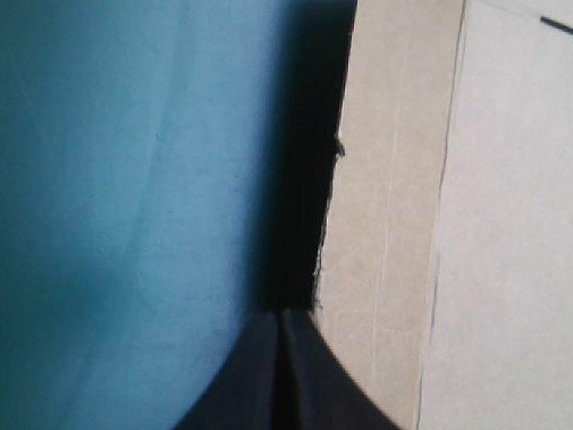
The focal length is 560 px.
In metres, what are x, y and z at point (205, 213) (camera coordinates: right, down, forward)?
(-0.036, -0.001, 0.253)

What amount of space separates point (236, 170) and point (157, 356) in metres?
0.090

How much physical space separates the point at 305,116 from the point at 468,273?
129 mm

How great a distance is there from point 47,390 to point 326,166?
0.521 ft

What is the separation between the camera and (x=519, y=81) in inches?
13.09

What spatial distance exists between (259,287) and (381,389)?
0.081 m

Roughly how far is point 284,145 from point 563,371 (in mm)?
220

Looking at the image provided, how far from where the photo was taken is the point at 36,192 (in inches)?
8.84

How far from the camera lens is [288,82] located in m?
0.271

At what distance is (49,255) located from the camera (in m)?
0.226

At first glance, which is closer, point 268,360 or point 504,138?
point 268,360

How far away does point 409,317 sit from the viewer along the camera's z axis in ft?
0.959

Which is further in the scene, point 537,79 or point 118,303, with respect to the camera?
point 537,79

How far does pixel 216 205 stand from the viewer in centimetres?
25.5

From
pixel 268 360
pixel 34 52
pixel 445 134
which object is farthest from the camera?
pixel 445 134

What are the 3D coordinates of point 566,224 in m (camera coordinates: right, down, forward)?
(0.169, 0.005, 0.346)

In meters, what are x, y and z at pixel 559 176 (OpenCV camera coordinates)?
(0.164, -0.023, 0.344)

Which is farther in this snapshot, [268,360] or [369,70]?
[369,70]

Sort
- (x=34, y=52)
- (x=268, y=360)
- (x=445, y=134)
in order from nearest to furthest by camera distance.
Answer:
(x=268, y=360)
(x=34, y=52)
(x=445, y=134)

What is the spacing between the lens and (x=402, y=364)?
0.290 meters

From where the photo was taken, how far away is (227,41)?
0.259 meters

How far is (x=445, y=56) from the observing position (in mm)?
307

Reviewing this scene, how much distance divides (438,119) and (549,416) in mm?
187
